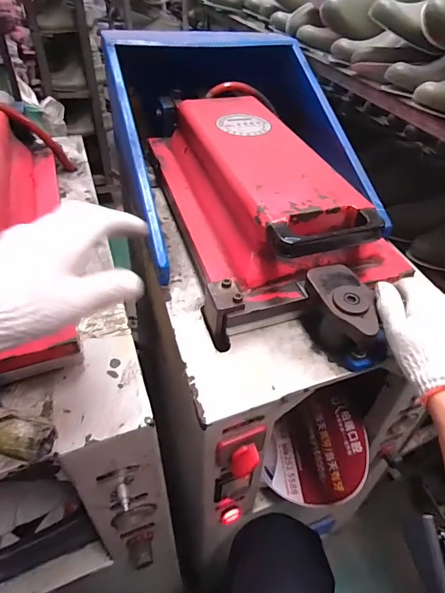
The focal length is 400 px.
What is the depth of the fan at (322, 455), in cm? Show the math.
Opposite edges: (316, 391), (316, 508)
Physical size ≈ 20.4 cm
Size in the image = 508 − 391 = 117 px
Distance = focal length × physical size / size in the image = 400 × 20.4 / 117 = 69.7 cm
